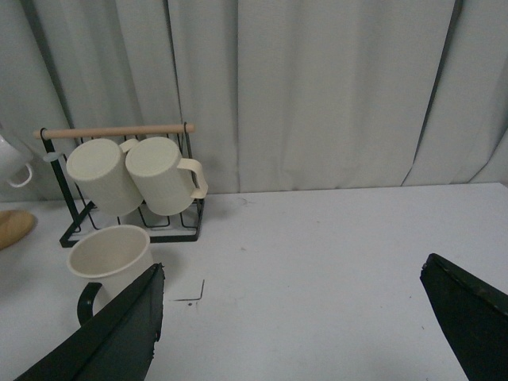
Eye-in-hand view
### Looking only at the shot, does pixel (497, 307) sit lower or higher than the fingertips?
Lower.

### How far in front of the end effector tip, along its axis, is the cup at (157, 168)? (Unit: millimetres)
Approximately 306 millimeters.

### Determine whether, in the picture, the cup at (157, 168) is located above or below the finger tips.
Above.

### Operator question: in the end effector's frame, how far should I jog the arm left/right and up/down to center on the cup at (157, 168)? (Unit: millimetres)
Left 139 millimeters, then down 112 millimeters.

